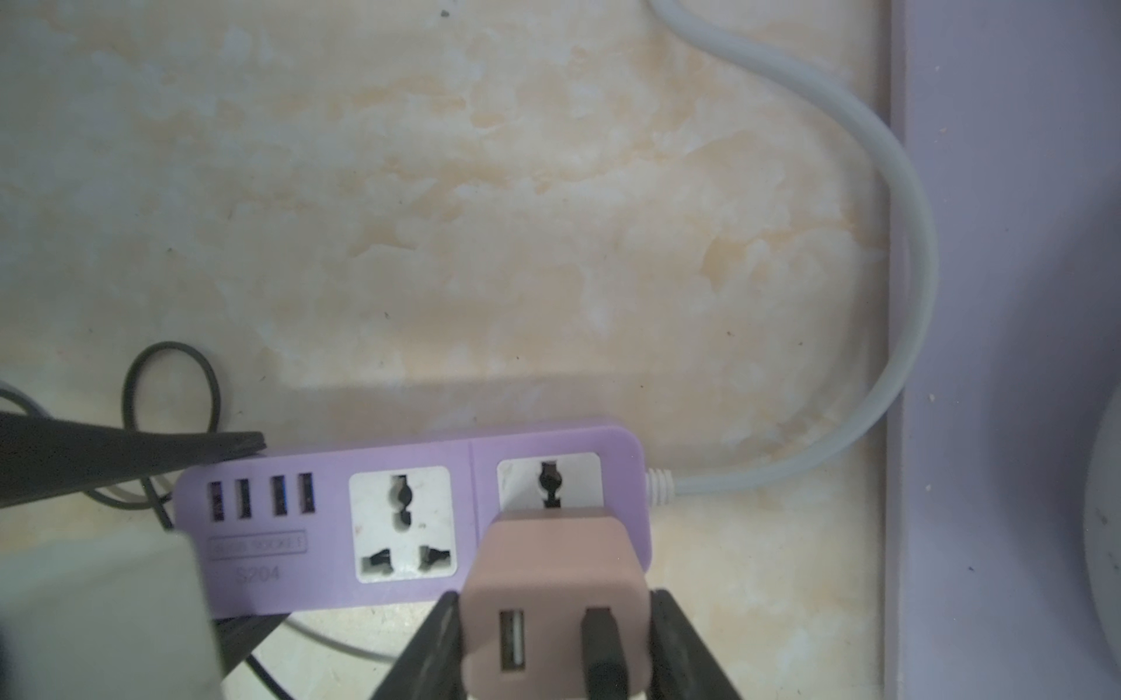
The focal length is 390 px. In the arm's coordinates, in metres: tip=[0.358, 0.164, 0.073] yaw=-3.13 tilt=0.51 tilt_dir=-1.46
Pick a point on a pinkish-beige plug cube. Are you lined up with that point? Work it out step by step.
Pinkish-beige plug cube: pixel (549, 569)
Spot straight below the gripper: (557, 584)
Offset right in the picture ≈ -0.002 m
Offset up in the picture ≈ 0.009 m
Picture right, in the arm's axes = (cos(yaw), sin(yaw)) = (cos(-3.13), sin(-3.13)) = (-1.000, -0.012)
Picture up, in the arm's axes = (-sin(yaw), cos(yaw)) = (0.012, -1.000)
Move = offset right × picture right + offset up × picture up = -0.002 × (-1.000, -0.012) + 0.009 × (0.012, -1.000) = (0.002, -0.009) m
Goal = tip + move = (0.358, 0.164) + (0.002, -0.009) = (0.360, 0.155) m
Distance to move = √(0.002² + (-0.009)²) = 0.009 m
Lined up (within 0.02 m)? 0.009 < 0.02, so yes
